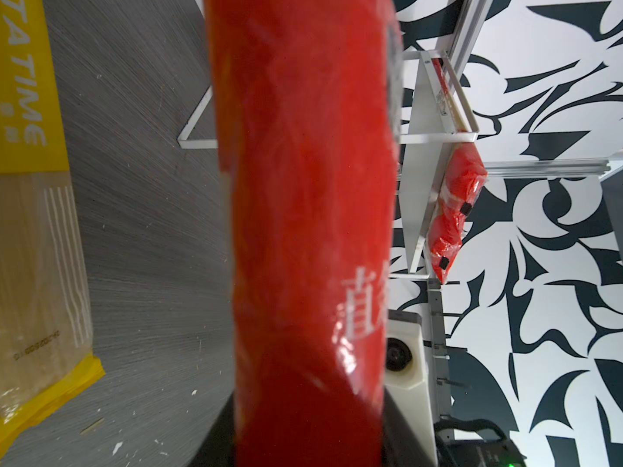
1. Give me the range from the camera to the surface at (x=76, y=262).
about 21.5 centimeters
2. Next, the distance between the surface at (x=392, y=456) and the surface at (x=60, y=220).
about 24.1 centimeters
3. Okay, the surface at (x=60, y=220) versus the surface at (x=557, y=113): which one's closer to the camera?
the surface at (x=60, y=220)
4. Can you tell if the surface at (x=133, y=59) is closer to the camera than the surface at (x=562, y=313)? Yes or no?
yes
